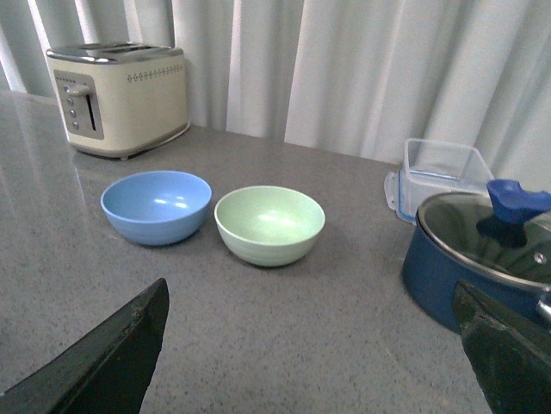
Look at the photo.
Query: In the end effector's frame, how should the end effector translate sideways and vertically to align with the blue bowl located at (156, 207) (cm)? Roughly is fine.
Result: Aligning the claw with the blue bowl located at (156, 207) in gripper coordinates takes 18 cm left and 17 cm down.
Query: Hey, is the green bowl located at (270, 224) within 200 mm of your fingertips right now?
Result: no
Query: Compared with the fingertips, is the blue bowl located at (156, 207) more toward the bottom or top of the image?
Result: The blue bowl located at (156, 207) is nearer the top of the image than the fingertips.
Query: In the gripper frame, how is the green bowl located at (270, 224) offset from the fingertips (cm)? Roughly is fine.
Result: Using the gripper's own axes, the move from the fingertips to the green bowl located at (270, 224) is 2 cm left, 19 cm down and 33 cm forward.
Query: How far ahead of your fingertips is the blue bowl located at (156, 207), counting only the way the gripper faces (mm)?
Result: 342 mm forward.
